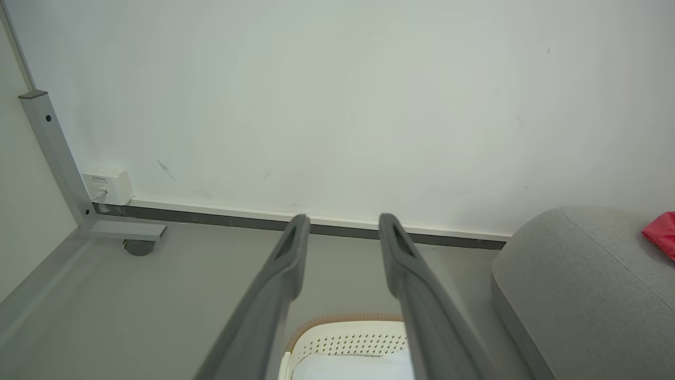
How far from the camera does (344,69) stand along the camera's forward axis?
0.566 metres

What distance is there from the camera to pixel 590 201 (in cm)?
80.4

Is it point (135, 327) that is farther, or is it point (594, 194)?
point (594, 194)

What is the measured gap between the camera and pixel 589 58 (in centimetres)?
56.9

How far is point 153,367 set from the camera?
467mm

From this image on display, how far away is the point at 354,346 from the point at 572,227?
0.483 meters

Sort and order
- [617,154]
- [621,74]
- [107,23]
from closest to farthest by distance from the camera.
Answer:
[107,23] → [621,74] → [617,154]

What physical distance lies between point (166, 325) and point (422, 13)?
834 mm

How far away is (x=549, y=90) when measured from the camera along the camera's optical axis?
1.994 feet

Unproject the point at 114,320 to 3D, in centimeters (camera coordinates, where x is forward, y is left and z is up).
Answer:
(51.0, 46.0, -24.7)

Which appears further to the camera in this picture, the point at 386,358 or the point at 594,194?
the point at 594,194

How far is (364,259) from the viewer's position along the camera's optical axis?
0.773 meters

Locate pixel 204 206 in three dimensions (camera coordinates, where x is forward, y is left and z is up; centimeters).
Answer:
(74.1, 38.4, -1.6)

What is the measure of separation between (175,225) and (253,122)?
398 mm

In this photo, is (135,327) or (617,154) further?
(617,154)

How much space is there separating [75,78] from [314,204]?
0.630 m

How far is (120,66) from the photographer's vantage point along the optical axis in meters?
0.536

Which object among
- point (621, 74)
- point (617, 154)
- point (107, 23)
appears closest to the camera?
point (107, 23)

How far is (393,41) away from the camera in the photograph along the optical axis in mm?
540

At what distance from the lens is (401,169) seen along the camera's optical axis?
713 millimetres

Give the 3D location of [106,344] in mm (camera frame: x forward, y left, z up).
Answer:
(471, 445, -277)

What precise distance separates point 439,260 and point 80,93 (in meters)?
1.042

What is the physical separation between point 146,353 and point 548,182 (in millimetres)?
1100
